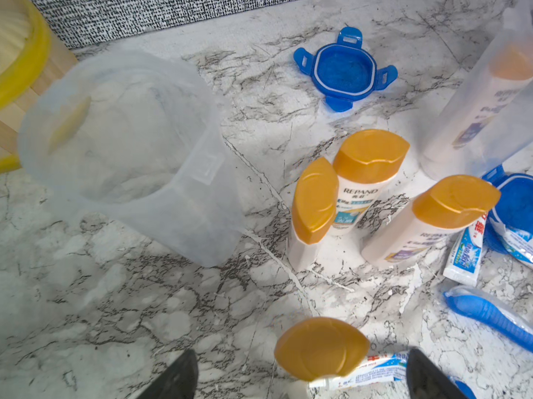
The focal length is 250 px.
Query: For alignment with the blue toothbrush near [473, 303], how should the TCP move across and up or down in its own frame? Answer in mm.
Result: right: 151 mm / down: 66 mm
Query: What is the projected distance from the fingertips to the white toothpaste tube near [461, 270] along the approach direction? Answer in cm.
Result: roughly 12.4 cm
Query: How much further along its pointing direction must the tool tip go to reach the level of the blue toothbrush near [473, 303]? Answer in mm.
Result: roughly 96 mm
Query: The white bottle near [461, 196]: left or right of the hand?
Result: right
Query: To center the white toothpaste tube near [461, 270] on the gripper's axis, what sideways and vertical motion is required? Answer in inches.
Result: right: 6.0 in / down: 2.1 in
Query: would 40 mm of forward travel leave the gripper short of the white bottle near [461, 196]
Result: yes
